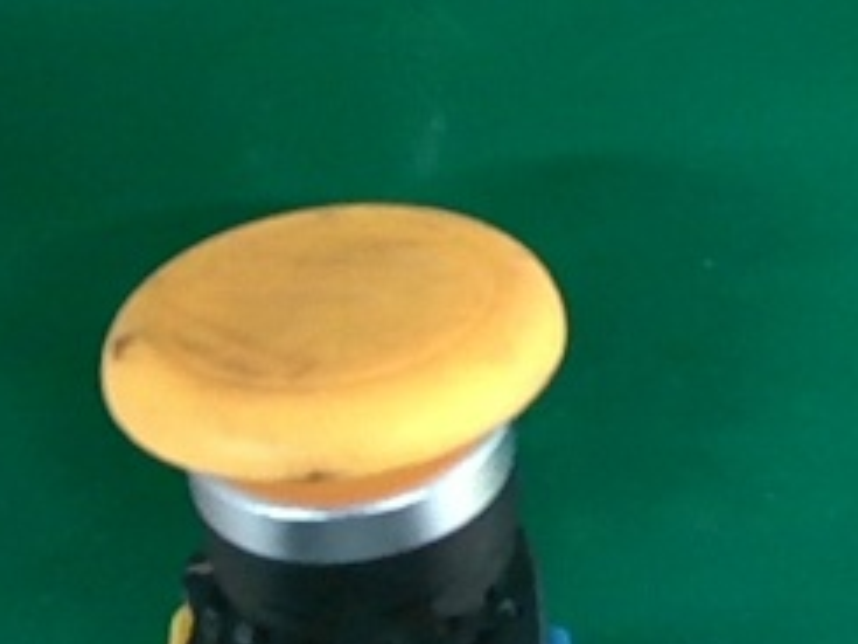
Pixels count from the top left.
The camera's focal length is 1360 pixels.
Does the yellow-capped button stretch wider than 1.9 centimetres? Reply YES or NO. YES
